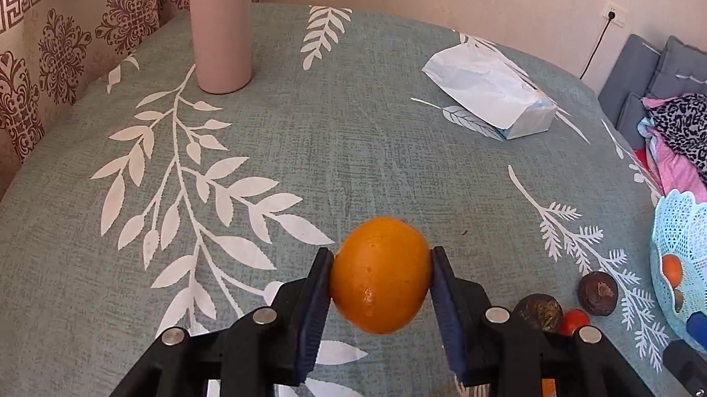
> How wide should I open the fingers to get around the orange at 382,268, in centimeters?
That'd be about 3.5 cm.
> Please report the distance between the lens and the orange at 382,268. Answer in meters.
I'd estimate 0.102 m.
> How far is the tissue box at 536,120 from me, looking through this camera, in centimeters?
The camera is 33.8 cm from the tissue box at 536,120.
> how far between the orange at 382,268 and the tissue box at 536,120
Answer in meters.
Straight line: 0.315 m.
